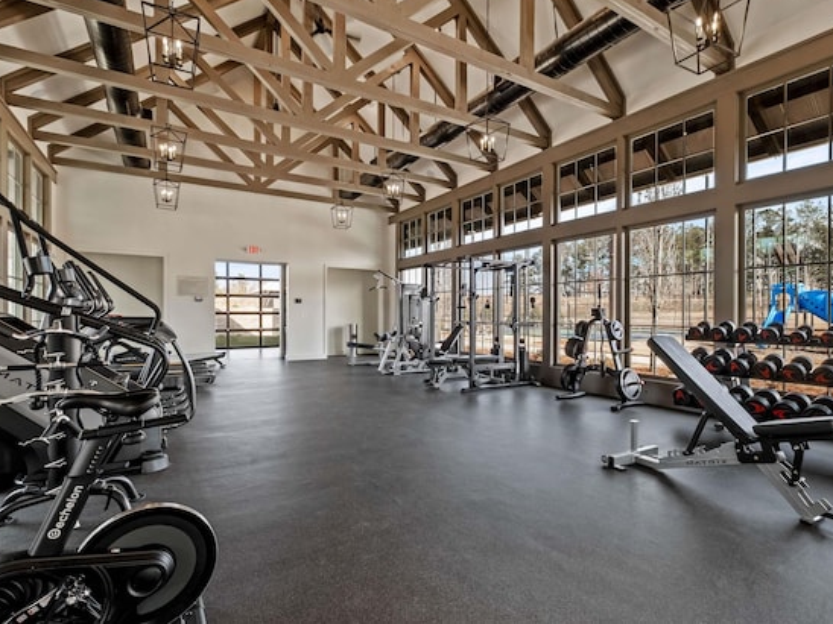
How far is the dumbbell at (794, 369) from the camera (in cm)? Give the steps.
Edge pixels: (781, 369), (810, 369)
True size ≈ 26.6 cm
Size in pixels = 810 − 781 = 29 px
Focal length ≈ 450 px
Distance from the camera = focal length × true size / size in pixels = 450 × 26.6 / 29 = 412.8 cm
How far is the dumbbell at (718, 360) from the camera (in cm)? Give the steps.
Edge pixels: (701, 362), (730, 362)
True size ≈ 30.2 cm
Size in pixels = 730 − 701 = 29 px
Distance from the camera = focal length × true size / size in pixels = 450 × 30.2 / 29 = 468.6 cm
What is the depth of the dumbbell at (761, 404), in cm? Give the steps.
Edge pixels: (744, 400), (779, 400)
True size ≈ 31.2 cm
Size in pixels = 779 − 744 = 35 px
Distance from the camera = focal length × true size / size in pixels = 450 × 31.2 / 35 = 401.1 cm
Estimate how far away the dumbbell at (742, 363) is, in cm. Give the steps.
Edge pixels: (727, 364), (754, 364)
True size ≈ 26.0 cm
Size in pixels = 754 − 727 = 27 px
Distance from the camera = focal length × true size / size in pixels = 450 × 26.0 / 27 = 433.3 cm
